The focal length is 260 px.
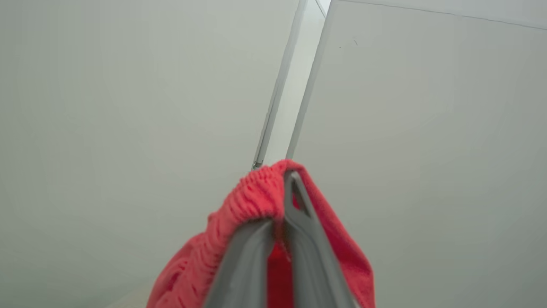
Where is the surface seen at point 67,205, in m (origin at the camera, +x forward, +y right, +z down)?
(0.507, -0.407, 0.102)

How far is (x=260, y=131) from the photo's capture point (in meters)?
1.003

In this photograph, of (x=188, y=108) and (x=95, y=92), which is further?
(x=188, y=108)

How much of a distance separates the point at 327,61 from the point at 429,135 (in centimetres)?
45.1

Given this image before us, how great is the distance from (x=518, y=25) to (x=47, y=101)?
1.192 metres

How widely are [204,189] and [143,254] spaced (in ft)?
0.819

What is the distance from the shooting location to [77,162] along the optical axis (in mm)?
498

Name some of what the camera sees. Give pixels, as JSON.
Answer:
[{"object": "elastic waistband", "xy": [255, 186]}]

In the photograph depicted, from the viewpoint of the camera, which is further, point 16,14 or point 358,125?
point 358,125

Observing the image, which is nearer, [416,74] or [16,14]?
[16,14]

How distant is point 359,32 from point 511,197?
2.402 ft

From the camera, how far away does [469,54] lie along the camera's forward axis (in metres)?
0.781

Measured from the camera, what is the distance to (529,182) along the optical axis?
70.8cm

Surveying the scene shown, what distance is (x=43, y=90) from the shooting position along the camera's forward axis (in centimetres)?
41.9

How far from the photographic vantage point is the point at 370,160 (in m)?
0.907

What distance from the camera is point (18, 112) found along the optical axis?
1.313 ft

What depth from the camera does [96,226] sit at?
57.3cm

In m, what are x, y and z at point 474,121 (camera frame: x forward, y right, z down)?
(0.773, 0.629, -0.103)
